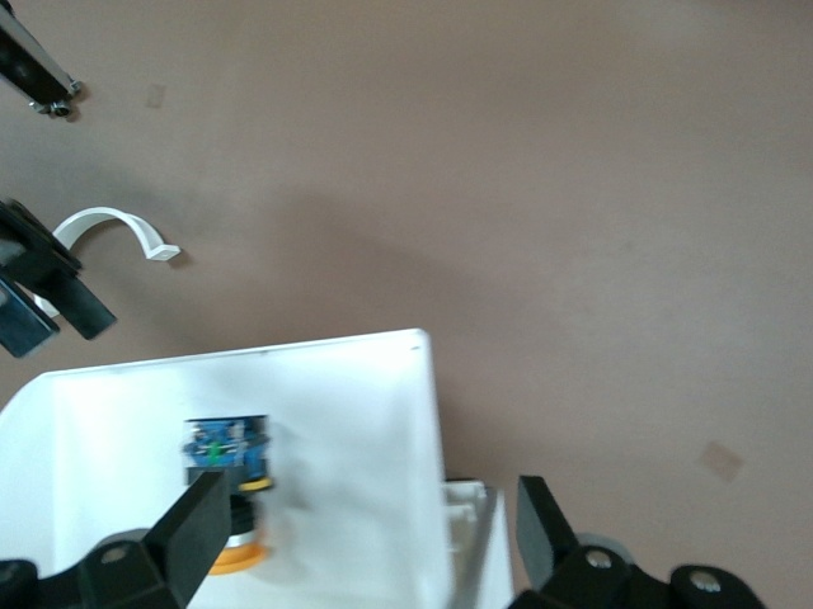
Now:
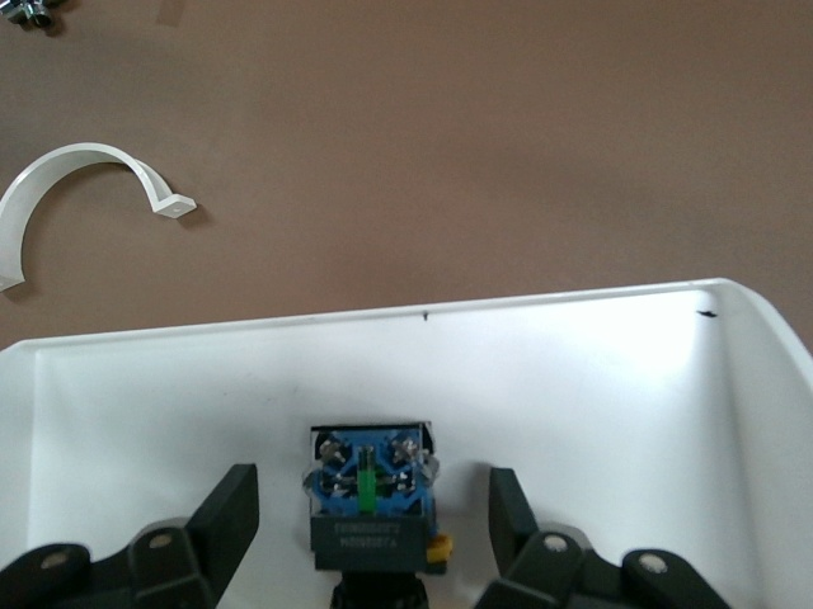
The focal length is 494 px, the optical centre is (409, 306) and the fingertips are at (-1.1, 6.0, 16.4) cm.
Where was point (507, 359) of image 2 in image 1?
[311, 381]
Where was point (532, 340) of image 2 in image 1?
[324, 370]
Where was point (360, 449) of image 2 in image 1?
[211, 431]
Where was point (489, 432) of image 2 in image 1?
[299, 419]
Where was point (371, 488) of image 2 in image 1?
[215, 452]
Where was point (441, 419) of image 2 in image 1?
[275, 412]
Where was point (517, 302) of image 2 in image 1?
[312, 344]
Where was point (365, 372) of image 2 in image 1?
[235, 389]
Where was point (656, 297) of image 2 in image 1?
[388, 339]
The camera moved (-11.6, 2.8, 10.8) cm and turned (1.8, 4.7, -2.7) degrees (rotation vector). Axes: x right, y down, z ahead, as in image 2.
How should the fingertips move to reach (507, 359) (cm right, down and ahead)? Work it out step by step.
Match in image 1: (311, 381)
Lens distortion: small
Corrected for the turn = (311, 381) rotated by (-1.8, -4.7, 2.7) degrees = (264, 393)
Shift in x = 264 - 507 = -243 px
Pixels from centre = 264 - 409 = -145 px
Depth = (focal length × move right - pixels from centre × move ahead) / shift = (494 × (-11.6) - (-145) × 10.8) / (-243) = (-5730.4 - (-1566)) / (-243) = -4164.4 / (-243) = 17.1 cm
Right of the camera = (x - centre x) × depth / focal length = (507 - 409) × 17.1 / 494 = 3.4 cm
Down from the camera = (y - centre y) × depth / focal length = (359 - 306) × 17.1 / 494 = 1.8 cm
Offset = (right, down, depth) - fingertips = (3.4, 1.8, 17.1) - (-1.1, 6.0, 16.4) = (4.5, -4.2, 0.7) cm
Would closing now pinch that exact spot? no
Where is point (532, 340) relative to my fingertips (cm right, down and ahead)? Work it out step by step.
Match in image 1: (324, 370)
Lens distortion: small
Corrected for the turn = (324, 370) rotated by (-1.8, -4.7, 2.7) degrees = (278, 382)
Shift in x = 278 - 532 = -254 px
Pixels from centre = 278 - 409 = -131 px
Depth = (focal length × move right - pixels from centre × move ahead) / shift = (494 × (-11.6) - (-131) × 10.8) / (-254) = (-5730.4 - (-1414.8)) / (-254) = -4315.6 / (-254) = 17.0 cm
Right of the camera = (x - centre x) × depth / focal length = (532 - 409) × 17.0 / 494 = 4.2 cm
Down from the camera = (y - centre y) × depth / focal length = (340 - 306) × 17.0 / 494 = 1.2 cm
Offset = (right, down, depth) - fingertips = (4.2, 1.2, 17.0) - (-1.1, 6.0, 16.4) = (5.3, -4.8, 0.6) cm
Would closing now pinch that exact spot? no
